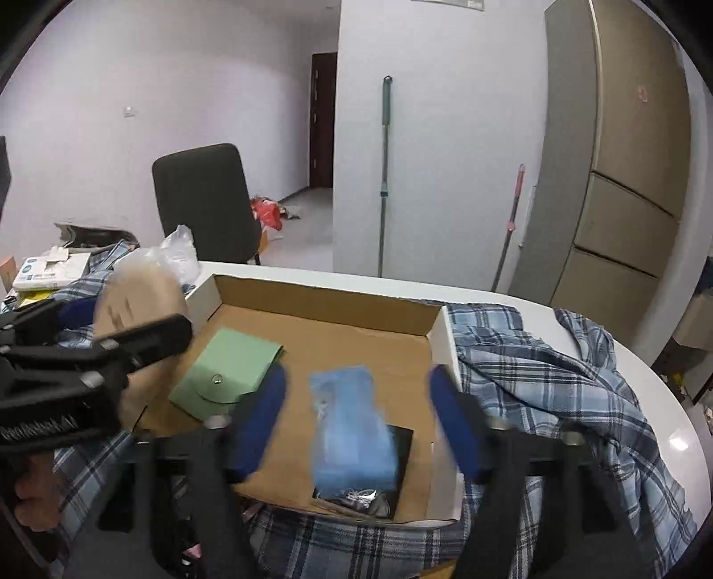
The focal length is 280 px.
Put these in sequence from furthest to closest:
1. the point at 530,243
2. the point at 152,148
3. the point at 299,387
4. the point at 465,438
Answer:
the point at 152,148 → the point at 530,243 → the point at 299,387 → the point at 465,438

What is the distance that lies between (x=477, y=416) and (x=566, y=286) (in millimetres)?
933

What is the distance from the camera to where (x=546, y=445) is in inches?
2.41

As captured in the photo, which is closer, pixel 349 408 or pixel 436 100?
pixel 349 408

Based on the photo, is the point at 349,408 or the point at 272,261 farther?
the point at 272,261

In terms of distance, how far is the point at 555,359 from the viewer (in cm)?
20.2

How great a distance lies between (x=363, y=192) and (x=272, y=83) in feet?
7.626

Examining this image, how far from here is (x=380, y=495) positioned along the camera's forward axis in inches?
4.85

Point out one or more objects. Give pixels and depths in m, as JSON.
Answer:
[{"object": "blue packet", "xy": [352, 428], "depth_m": 0.130}, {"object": "tan disc", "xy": [138, 294], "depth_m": 0.112}, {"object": "black sachet", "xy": [357, 499], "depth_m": 0.121}]

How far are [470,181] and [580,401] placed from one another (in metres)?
1.140

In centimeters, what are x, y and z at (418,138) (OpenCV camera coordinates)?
(27.6, -69.2, 102.2)

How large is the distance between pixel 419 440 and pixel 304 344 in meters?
0.132

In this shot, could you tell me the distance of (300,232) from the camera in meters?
2.506

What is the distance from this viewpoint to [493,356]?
0.221 metres

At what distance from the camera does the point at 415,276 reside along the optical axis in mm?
1388

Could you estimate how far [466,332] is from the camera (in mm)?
272

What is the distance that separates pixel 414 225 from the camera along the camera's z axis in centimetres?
124.6

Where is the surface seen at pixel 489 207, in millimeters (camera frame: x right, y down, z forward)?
(615, -413, 1102)
